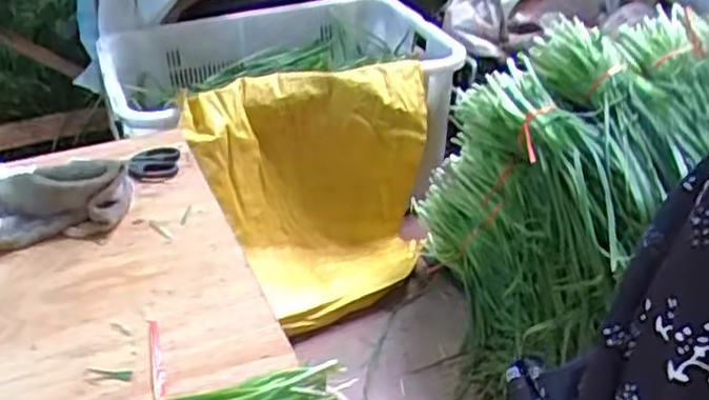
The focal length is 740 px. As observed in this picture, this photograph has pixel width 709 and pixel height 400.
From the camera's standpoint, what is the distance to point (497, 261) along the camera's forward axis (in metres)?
1.265

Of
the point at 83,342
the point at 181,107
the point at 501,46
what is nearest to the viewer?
the point at 83,342

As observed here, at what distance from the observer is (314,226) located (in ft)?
4.976

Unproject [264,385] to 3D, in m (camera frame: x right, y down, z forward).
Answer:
(-0.057, 0.117, 0.470)

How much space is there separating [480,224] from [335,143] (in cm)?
35.7

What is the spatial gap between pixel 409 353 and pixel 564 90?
0.536m

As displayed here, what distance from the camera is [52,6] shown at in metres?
2.174

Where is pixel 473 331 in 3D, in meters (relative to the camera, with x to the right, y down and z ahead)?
(0.216, 0.237, 1.349)

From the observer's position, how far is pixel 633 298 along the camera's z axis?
30.8cm

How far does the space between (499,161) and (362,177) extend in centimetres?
36.4

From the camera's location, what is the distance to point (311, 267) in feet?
4.832

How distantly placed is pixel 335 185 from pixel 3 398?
101.7 cm

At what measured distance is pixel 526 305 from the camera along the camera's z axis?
1.192m

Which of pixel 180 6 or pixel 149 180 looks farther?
pixel 180 6

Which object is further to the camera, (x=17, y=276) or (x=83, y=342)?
(x=17, y=276)

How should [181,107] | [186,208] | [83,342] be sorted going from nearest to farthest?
1. [83,342]
2. [186,208]
3. [181,107]

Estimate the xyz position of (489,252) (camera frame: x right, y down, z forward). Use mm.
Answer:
(234, 90, 1288)

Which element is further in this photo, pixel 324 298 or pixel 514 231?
pixel 324 298

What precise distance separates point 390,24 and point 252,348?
1584 millimetres

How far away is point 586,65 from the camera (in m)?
1.253

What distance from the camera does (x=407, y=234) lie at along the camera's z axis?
1639mm

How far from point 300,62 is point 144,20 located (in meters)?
0.435

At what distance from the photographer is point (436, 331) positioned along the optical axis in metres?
1.399
